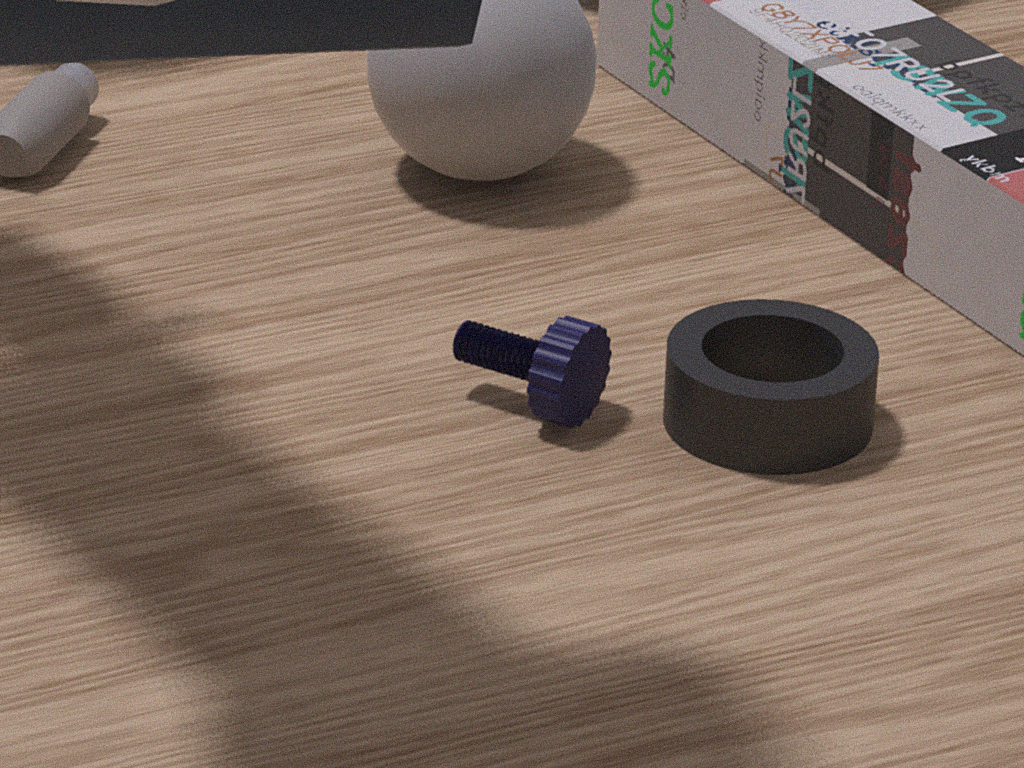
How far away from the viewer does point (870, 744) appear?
2.347ft

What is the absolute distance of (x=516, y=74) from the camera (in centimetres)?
89.8

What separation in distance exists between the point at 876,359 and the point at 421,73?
152 mm

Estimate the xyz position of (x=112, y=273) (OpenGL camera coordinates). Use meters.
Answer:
(-0.096, 0.027, -0.884)

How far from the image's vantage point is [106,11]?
0.633 meters

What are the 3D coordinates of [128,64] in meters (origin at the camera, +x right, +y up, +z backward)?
(-0.104, 0.087, -0.992)

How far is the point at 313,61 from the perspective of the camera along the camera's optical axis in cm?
99.7

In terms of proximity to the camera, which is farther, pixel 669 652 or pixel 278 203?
pixel 278 203

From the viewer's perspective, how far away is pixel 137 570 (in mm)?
765

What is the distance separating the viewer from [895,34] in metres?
0.926

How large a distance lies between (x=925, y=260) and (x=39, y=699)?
26.7 cm

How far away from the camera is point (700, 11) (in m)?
0.946

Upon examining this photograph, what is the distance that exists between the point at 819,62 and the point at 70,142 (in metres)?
0.195

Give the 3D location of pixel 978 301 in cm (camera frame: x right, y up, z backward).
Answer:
(11.0, 2.0, -86.8)

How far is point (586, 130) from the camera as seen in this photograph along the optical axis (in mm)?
962

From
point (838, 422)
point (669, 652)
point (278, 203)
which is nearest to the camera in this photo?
point (669, 652)

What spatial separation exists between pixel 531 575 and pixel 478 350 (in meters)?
0.077

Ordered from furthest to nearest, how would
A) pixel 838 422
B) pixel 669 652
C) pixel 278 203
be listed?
pixel 278 203 > pixel 838 422 > pixel 669 652

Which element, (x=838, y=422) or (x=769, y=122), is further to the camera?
(x=769, y=122)

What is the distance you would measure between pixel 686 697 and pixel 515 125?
21.8 centimetres

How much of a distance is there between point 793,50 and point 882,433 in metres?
0.132

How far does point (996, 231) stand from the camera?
855 millimetres

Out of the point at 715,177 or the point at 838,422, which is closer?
the point at 838,422
